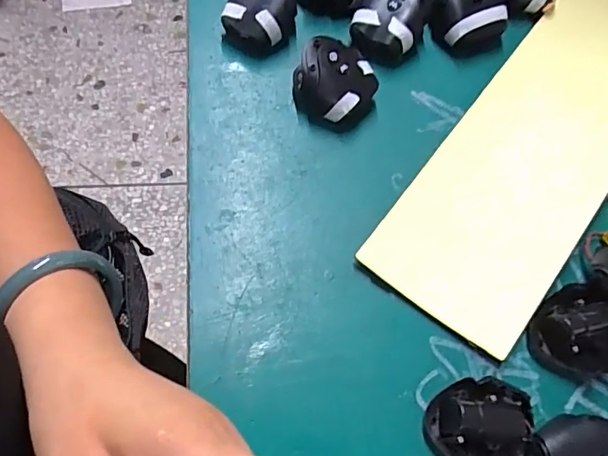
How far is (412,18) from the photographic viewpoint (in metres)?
0.401

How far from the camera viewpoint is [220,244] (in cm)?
34.3

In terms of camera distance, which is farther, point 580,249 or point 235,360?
point 580,249

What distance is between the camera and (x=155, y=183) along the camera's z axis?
1174 millimetres

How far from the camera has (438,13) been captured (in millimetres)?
411

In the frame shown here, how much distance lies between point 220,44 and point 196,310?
0.225m

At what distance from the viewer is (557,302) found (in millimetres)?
331

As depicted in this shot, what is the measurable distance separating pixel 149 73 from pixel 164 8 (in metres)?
0.223

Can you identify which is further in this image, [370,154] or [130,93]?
[130,93]

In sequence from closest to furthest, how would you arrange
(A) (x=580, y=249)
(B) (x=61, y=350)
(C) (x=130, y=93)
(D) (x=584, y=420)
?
1. (B) (x=61, y=350)
2. (D) (x=584, y=420)
3. (A) (x=580, y=249)
4. (C) (x=130, y=93)

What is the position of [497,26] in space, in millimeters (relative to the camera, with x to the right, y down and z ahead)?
(144, -153, 415)

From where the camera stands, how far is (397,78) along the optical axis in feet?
1.368

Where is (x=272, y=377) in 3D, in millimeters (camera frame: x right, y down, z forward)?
(-21, 93, 309)

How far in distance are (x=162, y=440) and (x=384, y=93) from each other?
317mm

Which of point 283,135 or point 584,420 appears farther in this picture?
point 283,135

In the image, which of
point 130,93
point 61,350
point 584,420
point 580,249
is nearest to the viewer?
point 61,350

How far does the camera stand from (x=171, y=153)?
1212 mm

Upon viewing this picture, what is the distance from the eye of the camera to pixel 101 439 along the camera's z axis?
175mm

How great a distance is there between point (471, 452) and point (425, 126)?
0.228 m

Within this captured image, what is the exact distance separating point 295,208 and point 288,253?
3.4cm

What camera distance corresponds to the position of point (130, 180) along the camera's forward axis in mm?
1178

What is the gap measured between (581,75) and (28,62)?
4.387ft

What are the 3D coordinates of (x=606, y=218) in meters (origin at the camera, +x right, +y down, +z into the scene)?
(0.198, -0.005, 0.366)
